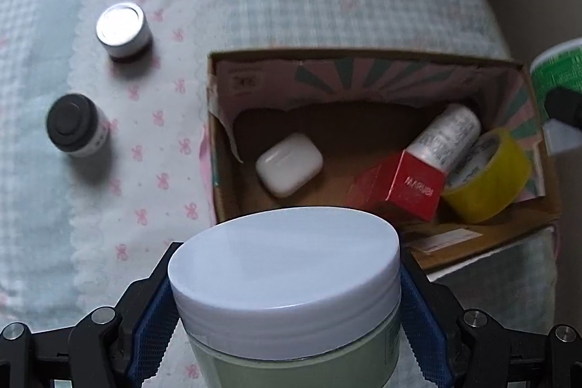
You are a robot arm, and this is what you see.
<question>Is the white earbud case small enough across to fit a 11 cm opening? True or false?</question>
<answer>True.</answer>
<question>Between the open cardboard box and the white lid, which is at greater depth? Reply in plain English.</question>
<answer>The open cardboard box, I'd say.</answer>
<question>Can you tell me whether the white bottle or the red carton is closer to the camera? Reply in plain English.</question>
<answer>The red carton is closer to the camera.</answer>
